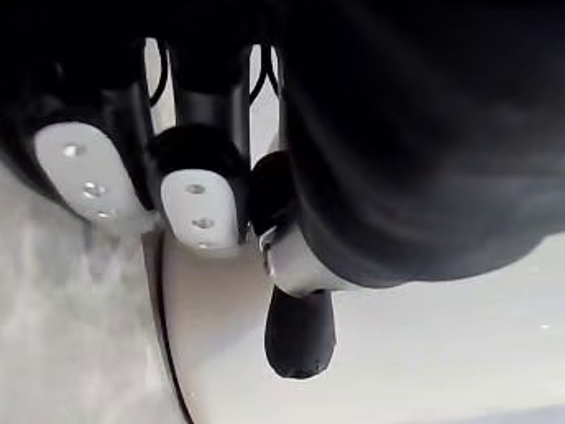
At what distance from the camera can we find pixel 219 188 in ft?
0.338

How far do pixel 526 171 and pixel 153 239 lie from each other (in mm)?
126

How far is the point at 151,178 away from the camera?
104 mm

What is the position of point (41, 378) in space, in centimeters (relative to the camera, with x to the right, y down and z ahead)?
(-4.6, 3.2, 9.4)

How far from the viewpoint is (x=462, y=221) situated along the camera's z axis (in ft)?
0.242

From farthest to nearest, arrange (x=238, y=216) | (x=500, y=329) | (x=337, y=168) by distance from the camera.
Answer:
1. (x=500, y=329)
2. (x=238, y=216)
3. (x=337, y=168)

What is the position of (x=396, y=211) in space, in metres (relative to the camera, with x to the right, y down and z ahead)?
(0.017, 0.000, 0.074)

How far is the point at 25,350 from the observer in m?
0.090

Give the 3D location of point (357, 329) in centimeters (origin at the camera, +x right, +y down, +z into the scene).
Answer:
(2.4, 3.8, 15.9)

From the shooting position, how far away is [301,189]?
0.279 ft

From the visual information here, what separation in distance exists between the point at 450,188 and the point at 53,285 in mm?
79

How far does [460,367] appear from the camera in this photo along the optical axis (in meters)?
0.157

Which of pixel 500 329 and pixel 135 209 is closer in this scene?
pixel 135 209

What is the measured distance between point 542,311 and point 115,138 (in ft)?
0.441

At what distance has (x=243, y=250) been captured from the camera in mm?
158

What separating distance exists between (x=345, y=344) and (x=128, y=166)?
9.4 cm

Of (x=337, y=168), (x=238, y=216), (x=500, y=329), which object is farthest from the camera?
(x=500, y=329)

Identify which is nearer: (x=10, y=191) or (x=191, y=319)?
(x=10, y=191)

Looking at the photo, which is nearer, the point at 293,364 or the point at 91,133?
the point at 91,133

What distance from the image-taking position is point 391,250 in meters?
0.081

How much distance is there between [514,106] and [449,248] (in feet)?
0.091

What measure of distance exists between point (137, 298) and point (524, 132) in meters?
0.115

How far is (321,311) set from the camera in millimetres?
120
